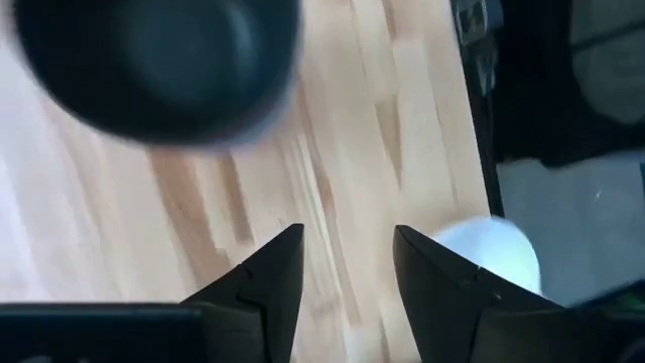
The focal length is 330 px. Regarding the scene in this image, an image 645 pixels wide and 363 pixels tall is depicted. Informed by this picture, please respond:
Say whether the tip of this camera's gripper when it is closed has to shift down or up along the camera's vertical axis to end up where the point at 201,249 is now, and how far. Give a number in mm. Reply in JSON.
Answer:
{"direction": "down", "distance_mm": 55}

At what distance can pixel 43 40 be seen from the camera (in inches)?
7.04

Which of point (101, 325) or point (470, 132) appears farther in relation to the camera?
point (470, 132)

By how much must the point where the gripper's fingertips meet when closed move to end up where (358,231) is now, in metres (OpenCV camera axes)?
(0.032, 0.040, 0.303)

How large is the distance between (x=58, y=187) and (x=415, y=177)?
407mm

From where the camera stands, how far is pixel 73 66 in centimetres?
19.4

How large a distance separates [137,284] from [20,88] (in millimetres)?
234

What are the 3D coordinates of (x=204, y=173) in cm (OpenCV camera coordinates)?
(-13.7, -1.2, 36.9)

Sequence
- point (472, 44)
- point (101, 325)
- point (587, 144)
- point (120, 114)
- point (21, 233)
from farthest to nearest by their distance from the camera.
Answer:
point (587, 144)
point (472, 44)
point (21, 233)
point (120, 114)
point (101, 325)

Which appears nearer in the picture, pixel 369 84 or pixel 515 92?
pixel 369 84

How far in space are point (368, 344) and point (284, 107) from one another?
31.8cm

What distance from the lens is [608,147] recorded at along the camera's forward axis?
2.348 feet

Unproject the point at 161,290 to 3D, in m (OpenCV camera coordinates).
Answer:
(-0.183, 0.119, 0.363)

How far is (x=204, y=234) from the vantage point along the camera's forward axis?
372 millimetres

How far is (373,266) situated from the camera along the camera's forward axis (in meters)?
0.419

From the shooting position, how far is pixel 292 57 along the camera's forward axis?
236 millimetres

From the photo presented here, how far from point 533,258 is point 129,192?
46.9 cm

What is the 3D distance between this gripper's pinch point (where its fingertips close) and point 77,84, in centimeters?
19.4

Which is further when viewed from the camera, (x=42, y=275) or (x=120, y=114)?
(x=42, y=275)

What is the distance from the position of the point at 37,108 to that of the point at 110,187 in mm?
104

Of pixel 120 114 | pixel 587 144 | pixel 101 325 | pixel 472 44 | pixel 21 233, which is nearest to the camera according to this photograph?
pixel 101 325

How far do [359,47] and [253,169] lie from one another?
0.655 ft

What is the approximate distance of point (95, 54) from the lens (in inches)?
8.26

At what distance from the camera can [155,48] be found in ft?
0.783

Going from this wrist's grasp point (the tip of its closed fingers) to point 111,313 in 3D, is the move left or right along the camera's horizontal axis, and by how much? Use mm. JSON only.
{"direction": "left", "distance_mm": 33}

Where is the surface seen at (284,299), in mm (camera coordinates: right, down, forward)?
(-10, 28, 78)

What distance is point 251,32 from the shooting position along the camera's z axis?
0.871 ft
